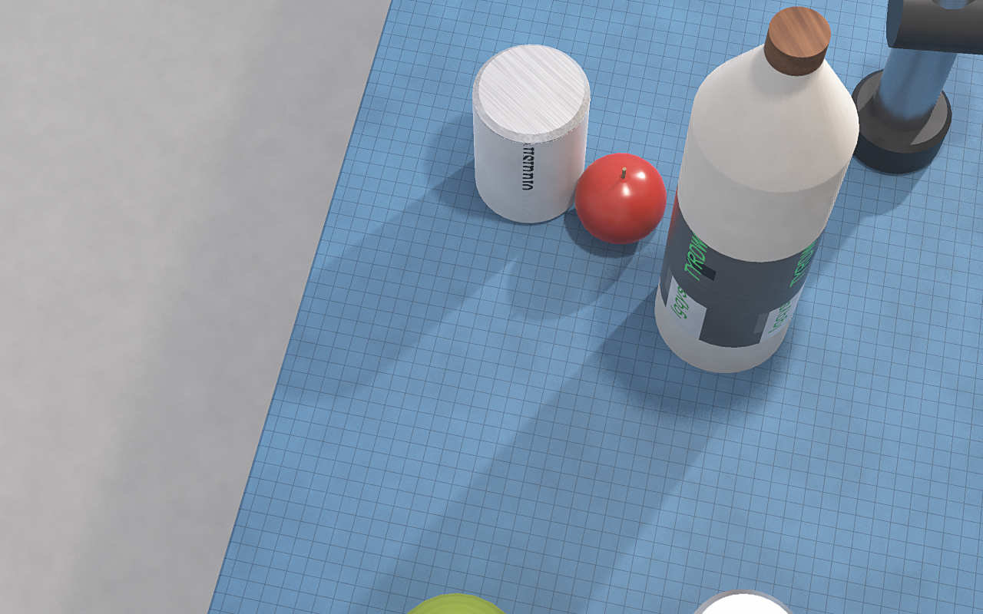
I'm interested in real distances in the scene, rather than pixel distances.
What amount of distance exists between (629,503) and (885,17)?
41.9 cm

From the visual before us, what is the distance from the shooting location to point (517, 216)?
1.07 m

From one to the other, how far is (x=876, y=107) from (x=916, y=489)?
25.9cm

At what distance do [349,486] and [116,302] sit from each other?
119.5 centimetres

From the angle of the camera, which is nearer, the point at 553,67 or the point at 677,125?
the point at 553,67

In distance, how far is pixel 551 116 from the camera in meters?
0.98

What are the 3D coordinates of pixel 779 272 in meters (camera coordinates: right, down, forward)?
(0.164, -0.020, 0.903)

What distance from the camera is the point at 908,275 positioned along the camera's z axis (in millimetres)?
1056

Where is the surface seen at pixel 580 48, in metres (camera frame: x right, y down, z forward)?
(0.064, -0.185, 1.139)

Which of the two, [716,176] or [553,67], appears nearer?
[716,176]

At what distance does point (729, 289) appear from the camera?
0.92 metres

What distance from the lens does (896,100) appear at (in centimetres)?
103.8

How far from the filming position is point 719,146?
2.685ft

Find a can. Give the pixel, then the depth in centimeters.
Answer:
(530, 132), 97.9 centimeters

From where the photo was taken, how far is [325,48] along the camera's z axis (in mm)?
2287

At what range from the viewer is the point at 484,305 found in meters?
1.05

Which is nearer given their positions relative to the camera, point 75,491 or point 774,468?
point 774,468

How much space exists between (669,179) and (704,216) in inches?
8.79
